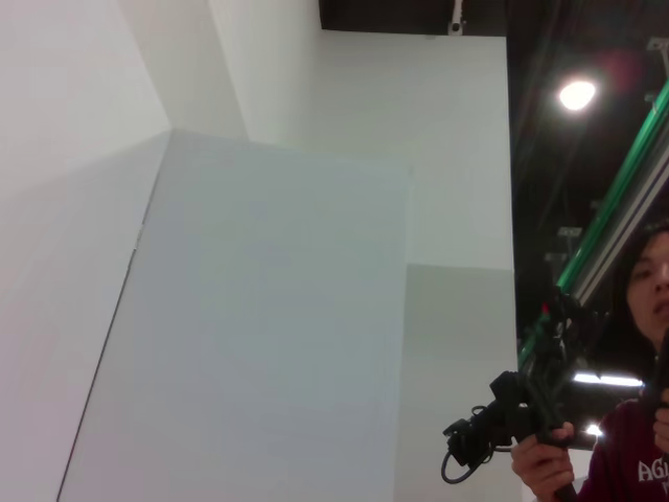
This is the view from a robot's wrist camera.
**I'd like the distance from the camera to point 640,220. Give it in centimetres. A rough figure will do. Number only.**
390

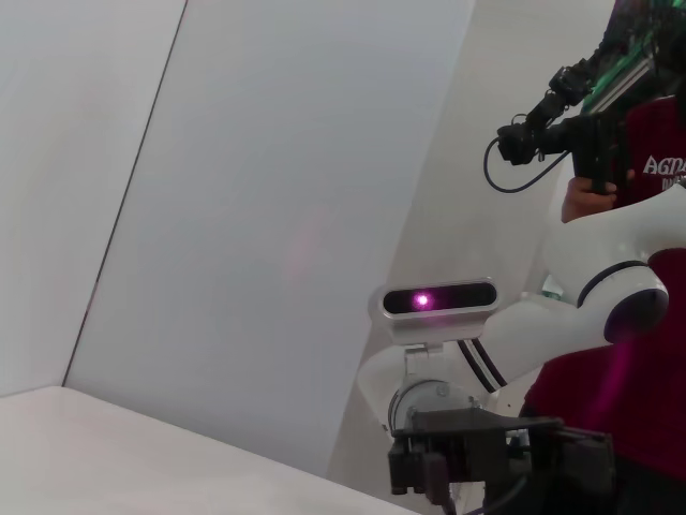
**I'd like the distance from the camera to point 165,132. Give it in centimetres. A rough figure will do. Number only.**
94

